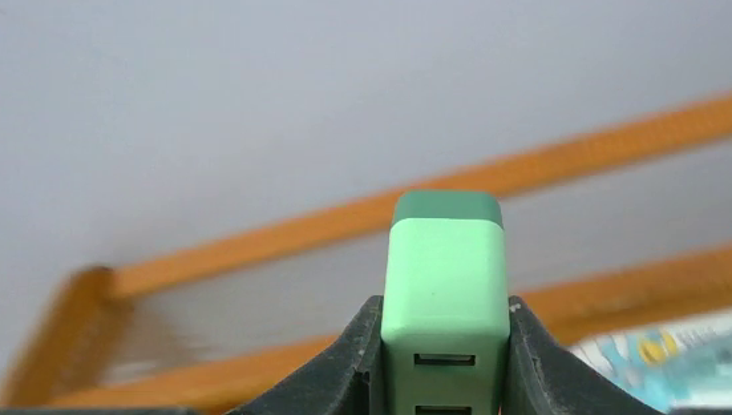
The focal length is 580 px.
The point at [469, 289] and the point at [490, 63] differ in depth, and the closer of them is the point at [469, 289].
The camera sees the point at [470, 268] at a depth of 12.2 cm.
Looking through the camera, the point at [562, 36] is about 29.6 cm away.
